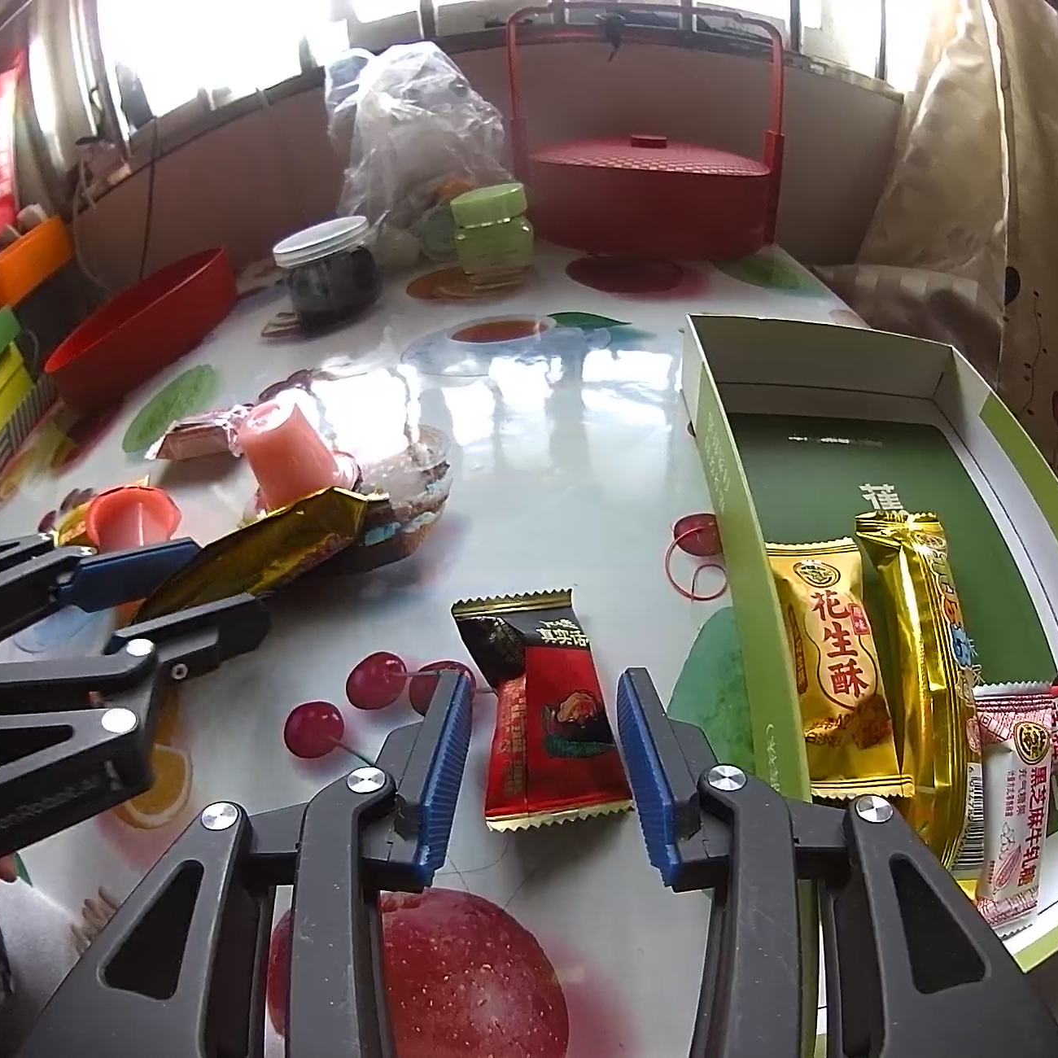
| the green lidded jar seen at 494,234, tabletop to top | 6.1 cm |
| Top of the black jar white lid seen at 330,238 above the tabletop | 5.8 cm |
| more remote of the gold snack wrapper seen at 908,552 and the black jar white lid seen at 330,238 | the black jar white lid |
